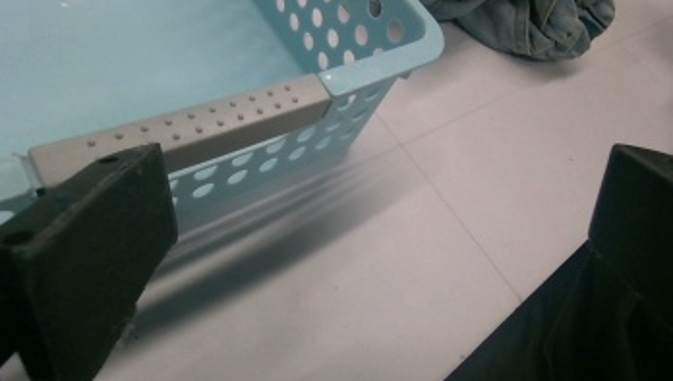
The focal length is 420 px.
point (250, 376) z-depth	6 in
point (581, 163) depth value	11 in
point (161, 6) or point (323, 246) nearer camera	Point (323, 246)
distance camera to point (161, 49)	9 in
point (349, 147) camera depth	9 in
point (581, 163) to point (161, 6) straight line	11 in
